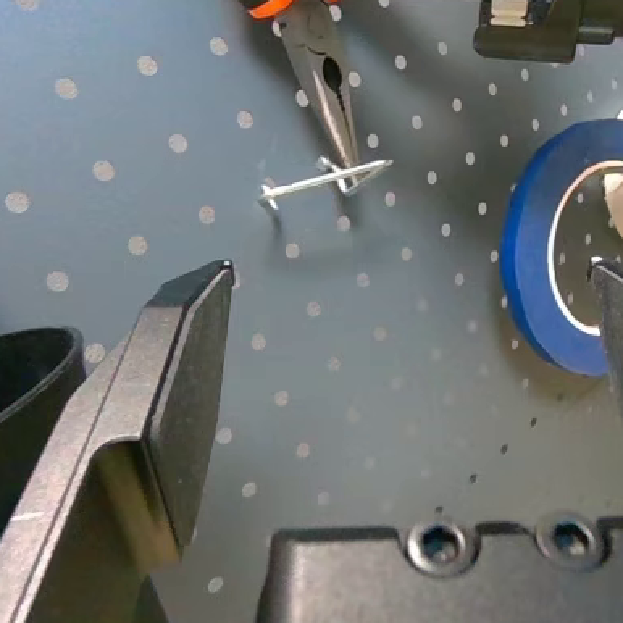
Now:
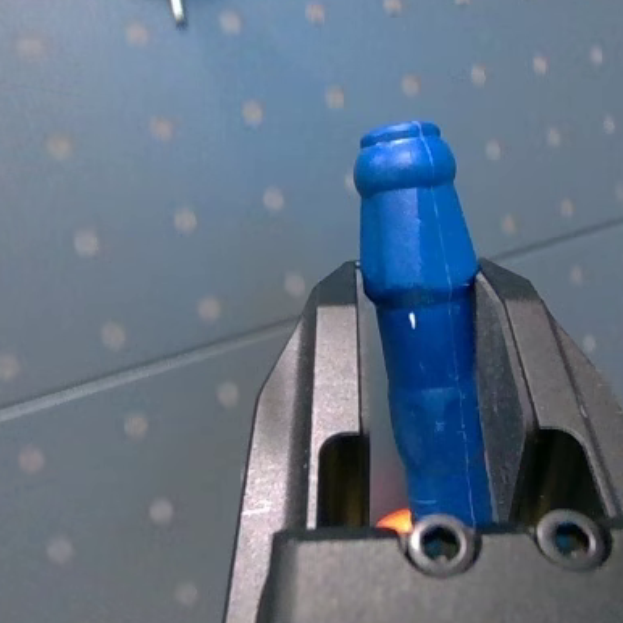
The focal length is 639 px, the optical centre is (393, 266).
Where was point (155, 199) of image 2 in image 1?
out of view
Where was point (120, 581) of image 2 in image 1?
out of view
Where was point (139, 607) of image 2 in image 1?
out of view
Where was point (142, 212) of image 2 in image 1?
out of view
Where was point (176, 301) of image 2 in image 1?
out of view
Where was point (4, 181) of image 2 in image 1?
out of view
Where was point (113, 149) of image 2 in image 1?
out of view
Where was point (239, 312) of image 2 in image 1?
out of view
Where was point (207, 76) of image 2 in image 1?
out of view
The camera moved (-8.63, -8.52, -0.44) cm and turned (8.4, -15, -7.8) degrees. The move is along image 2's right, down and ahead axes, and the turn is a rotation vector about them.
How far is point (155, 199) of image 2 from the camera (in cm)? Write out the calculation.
Match in image 1: out of view, so can't triangulate
Estimated depth ≈ 15.0 cm
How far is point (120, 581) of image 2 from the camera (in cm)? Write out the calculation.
Match in image 1: out of view, so can't triangulate
Estimated depth ≈ 15.1 cm
